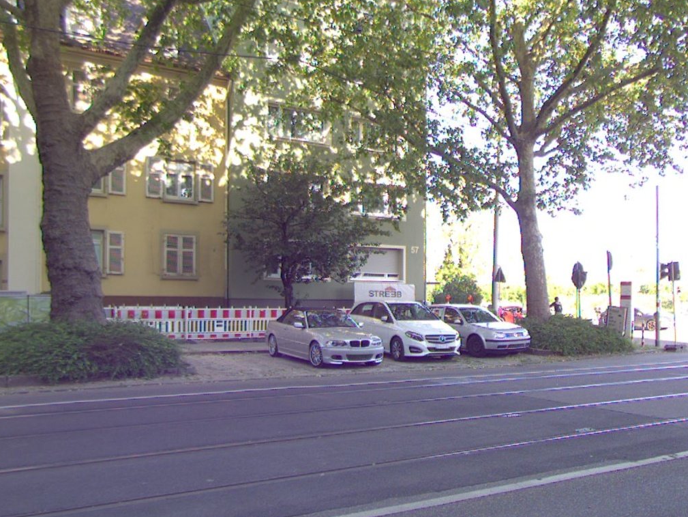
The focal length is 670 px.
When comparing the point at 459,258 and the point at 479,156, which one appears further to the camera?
the point at 459,258

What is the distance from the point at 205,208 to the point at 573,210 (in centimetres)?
1476

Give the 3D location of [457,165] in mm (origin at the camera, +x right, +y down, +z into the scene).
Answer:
(3797, -2948, 22153)

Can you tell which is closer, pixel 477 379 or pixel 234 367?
pixel 477 379

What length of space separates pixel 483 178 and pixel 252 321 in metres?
8.75

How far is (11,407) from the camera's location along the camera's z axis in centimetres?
883

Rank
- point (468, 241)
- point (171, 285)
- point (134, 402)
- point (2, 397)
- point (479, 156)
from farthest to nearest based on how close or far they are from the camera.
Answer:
point (468, 241) > point (171, 285) > point (479, 156) > point (2, 397) > point (134, 402)

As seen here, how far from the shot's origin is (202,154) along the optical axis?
2831 centimetres

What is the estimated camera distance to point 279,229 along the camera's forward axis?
25724 millimetres

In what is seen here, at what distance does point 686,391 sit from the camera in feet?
32.6

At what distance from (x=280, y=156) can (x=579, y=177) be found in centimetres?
1263

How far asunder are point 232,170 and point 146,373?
1595 cm

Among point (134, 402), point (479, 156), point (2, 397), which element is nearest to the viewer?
point (134, 402)

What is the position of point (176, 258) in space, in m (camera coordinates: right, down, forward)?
(-6.64, 0.02, 27.55)

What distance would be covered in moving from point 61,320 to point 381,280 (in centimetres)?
1813

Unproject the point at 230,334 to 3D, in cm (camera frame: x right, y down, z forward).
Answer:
(-380, 248, 2300)

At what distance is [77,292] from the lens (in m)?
14.5

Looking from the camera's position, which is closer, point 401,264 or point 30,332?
point 30,332

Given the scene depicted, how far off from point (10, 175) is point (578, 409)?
74.0 ft

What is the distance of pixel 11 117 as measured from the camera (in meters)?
24.9

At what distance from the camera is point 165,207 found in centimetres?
2748

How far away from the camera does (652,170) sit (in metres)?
23.5

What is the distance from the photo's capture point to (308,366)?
1518 cm
